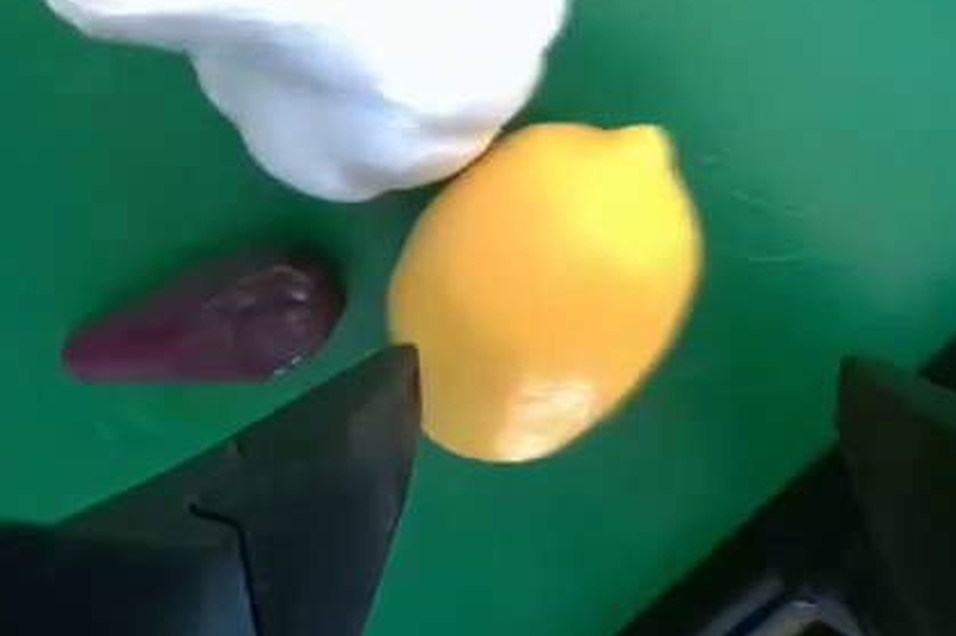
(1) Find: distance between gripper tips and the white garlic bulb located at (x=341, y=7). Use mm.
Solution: approx. 65 millimetres
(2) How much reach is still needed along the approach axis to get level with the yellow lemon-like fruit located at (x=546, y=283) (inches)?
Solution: approx. 0.3 inches
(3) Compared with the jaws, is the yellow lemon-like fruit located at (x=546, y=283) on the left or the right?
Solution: left
